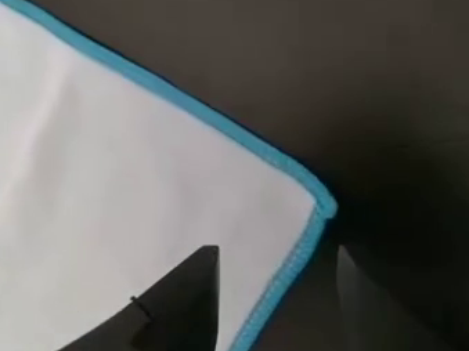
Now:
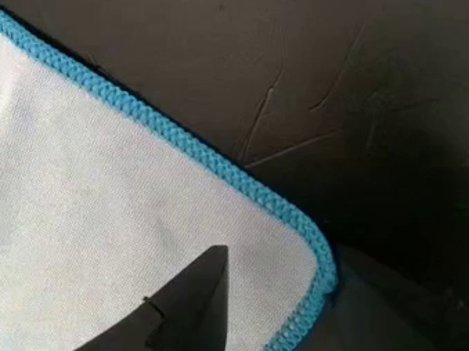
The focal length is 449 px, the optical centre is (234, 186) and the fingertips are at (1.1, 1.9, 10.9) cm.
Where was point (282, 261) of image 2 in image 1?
[287, 204]
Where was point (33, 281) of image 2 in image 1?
[75, 252]
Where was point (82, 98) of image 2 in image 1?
[120, 85]
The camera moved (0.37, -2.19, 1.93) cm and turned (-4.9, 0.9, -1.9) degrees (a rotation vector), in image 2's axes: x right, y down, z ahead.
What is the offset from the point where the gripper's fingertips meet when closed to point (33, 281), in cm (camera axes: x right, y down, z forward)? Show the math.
Same point in image 1: (75, 252)
Lens distortion: small
Corrected for the turn = (75, 252) rotated by (4.9, -0.9, 1.9) degrees = (67, 208)
Parallax in y = 208 - 281 = -73 px
Pixels from centre = 208 - 186 = 22 px
Depth = (focal length × move down - pixels from centre × move ahead) / parallax = (449 × (-2.19) - 22 × 1.93) / (-73) = (-983.31 - 42.46) / (-73) = -1025.77 / (-73) = 14.1 cm
Right of the camera = (x - centre x) × depth / focal length = (33 - 234) × 14.1 / 449 = -6.3 cm
Down from the camera = (y - centre y) × depth / focal length = (281 - 186) × 14.1 / 449 = 3.0 cm
Offset = (right, down, depth) - fingertips = (-6.3, 3.0, 14.1) - (1.1, 1.9, 10.9) = (-7.4, 1.1, 3.2) cm
Between the fingers? no
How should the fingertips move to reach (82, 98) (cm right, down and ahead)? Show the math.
Same point in image 1: (120, 85)
Lens distortion: small
Corrected for the turn = (120, 85) rotated by (4.9, -0.9, 1.9) degrees = (114, 39)
Parallax in y = 39 - 98 = -59 px
Pixels from centre = 39 - 186 = -147 px
Depth = (focal length × move down - pixels from centre × move ahead) / parallax = (449 × (-2.19) - (-147) × 1.93) / (-59) = (-983.31 - (-283.71)) / (-59) = -699.6 / (-59) = 11.9 cm
Right of the camera = (x - centre x) × depth / focal length = (82 - 234) × 11.9 / 449 = -4.0 cm
Down from the camera = (y - centre y) × depth / focal length = (98 - 186) × 11.9 / 449 = -2.3 cm
Offset = (right, down, depth) - fingertips = (-4.0, -2.3, 11.9) - (1.1, 1.9, 10.9) = (-5.1, -4.2, 1.0) cm
Between the fingers? no
